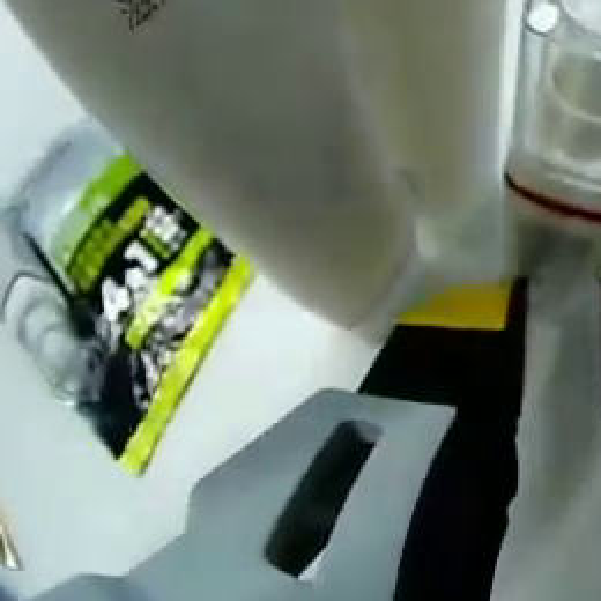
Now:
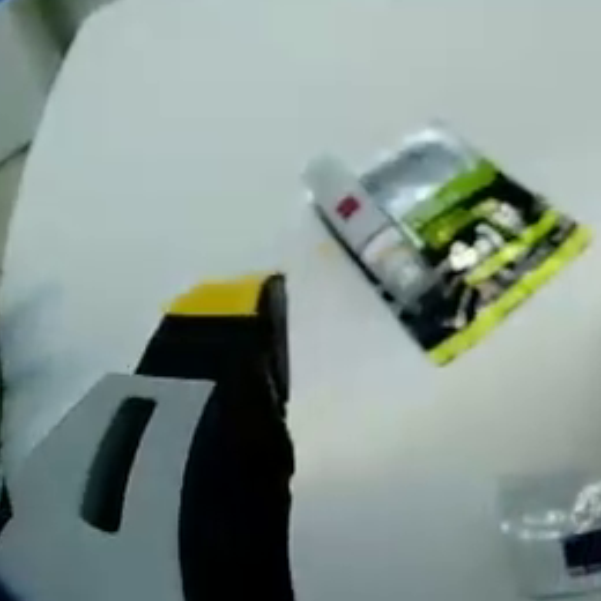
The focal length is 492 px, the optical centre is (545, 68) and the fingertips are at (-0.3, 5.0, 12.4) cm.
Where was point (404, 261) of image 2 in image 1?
[45, 325]
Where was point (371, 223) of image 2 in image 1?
[5, 273]
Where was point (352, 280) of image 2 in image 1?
[19, 359]
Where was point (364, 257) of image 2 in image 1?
[8, 326]
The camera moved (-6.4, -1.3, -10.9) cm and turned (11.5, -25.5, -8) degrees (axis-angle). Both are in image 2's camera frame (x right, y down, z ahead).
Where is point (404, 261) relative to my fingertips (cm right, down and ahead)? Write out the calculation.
In image 1: (45, 325)
Lens distortion: too large to triangulate
Estimated depth ≈ 24.1 cm
Right of the camera ≈ -7.5 cm
Down from the camera ≈ 10.3 cm
Offset = (right, down, depth) − fingertips = (-7.5, 10.3, 24.1) − (-0.3, 5.0, 12.4) = (-7.2, 5.3, 11.7) cm
Would the fingertips close on that exact spot? no
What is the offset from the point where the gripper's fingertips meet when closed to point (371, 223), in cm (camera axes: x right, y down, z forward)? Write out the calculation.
In image 1: (5, 273)
Lens distortion: too large to triangulate
Estimated depth ≈ 25.4 cm
Right of the camera ≈ -9.8 cm
Down from the camera ≈ 8.7 cm
Offset = (right, down, depth) − fingertips = (-9.8, 8.7, 25.4) − (-0.3, 5.0, 12.4) = (-9.5, 3.7, 13.0) cm
Would the fingertips close on that exact spot? no
